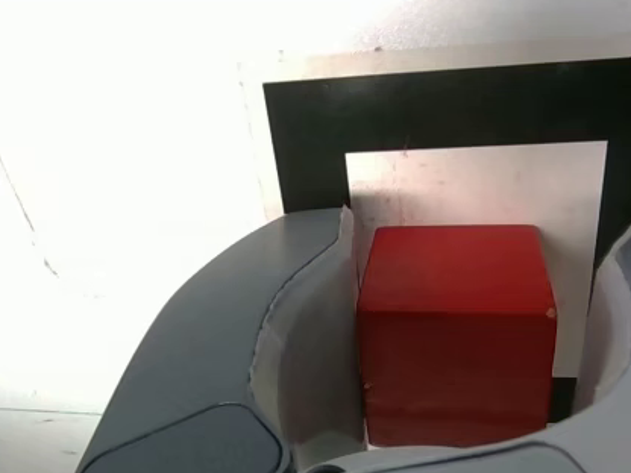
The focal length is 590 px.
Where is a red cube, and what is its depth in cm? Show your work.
Location: (457, 334)
Endpoints: (357, 337), (555, 334)
Size in pixels = sqrt((555 - 357)^2 + (337 - 334)^2) = 198 px
True size ≈ 3.9 cm
Distance from the camera = focal length * true size / size in pixels = 590 * 3.9 / 198 = 11.6 cm
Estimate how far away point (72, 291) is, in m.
0.183
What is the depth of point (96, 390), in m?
0.204
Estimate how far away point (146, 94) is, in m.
0.147
